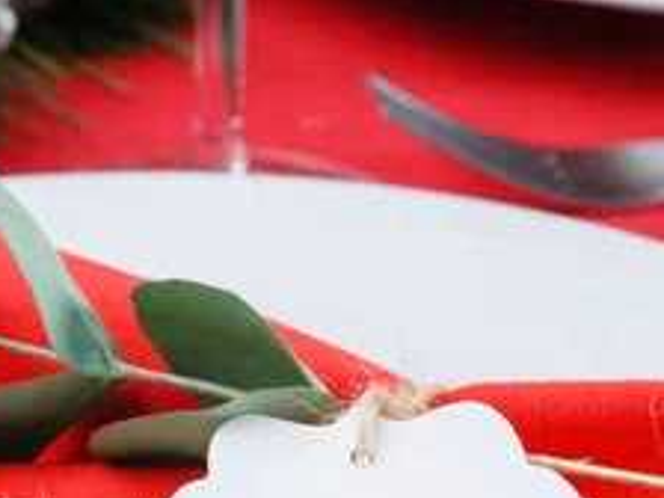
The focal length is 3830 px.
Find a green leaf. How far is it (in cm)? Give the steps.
Location: (206, 425)
Endpoints: (93, 452), (339, 401)
Span in pixels = √((339 - 93)² + (452 - 401)²) = 251 px
Real span ≈ 3.9 cm
Depth = focal length · real span / span in pixels = 3830 · 3.9 / 251 = 59.5 cm
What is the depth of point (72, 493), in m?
0.590
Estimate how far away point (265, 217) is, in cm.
71.6
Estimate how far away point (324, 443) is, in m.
0.576
